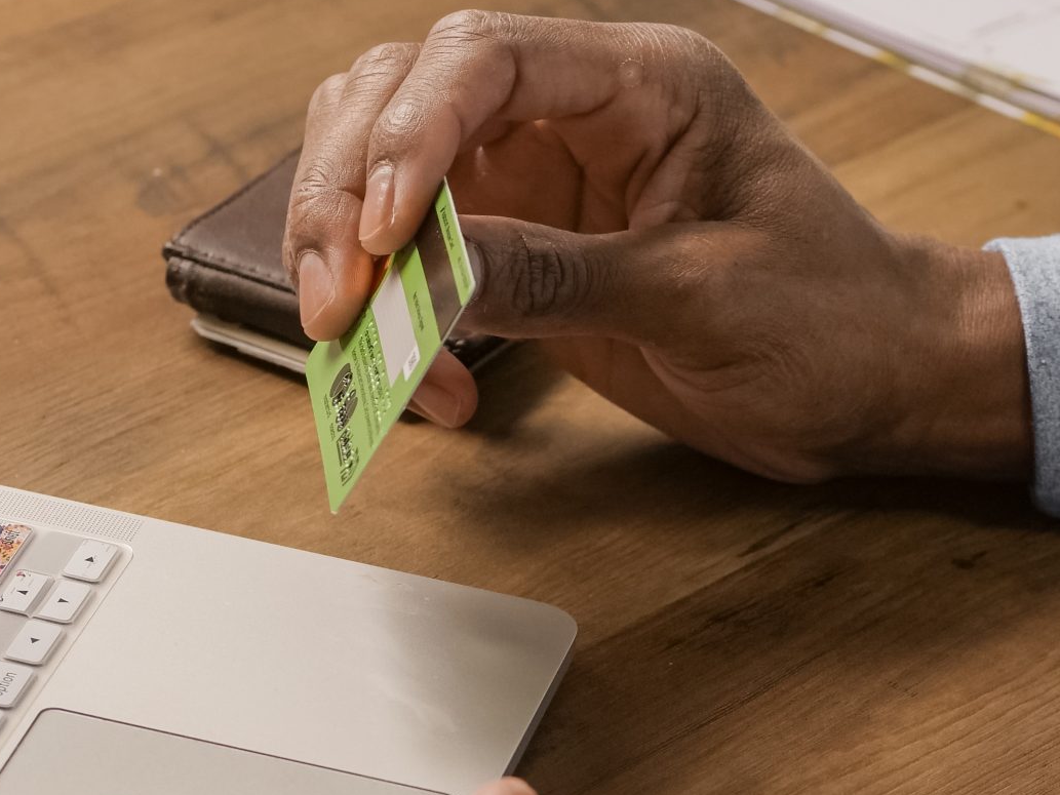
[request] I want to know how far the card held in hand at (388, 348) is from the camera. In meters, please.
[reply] 0.773 meters
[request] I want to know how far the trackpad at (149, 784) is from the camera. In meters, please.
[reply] 0.732 meters
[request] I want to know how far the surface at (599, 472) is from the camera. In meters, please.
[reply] 0.864 meters
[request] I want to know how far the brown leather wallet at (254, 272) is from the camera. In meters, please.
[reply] 0.872 meters
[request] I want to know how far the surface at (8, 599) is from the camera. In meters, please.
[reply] 0.773 meters
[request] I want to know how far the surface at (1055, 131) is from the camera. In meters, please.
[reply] 0.993 meters
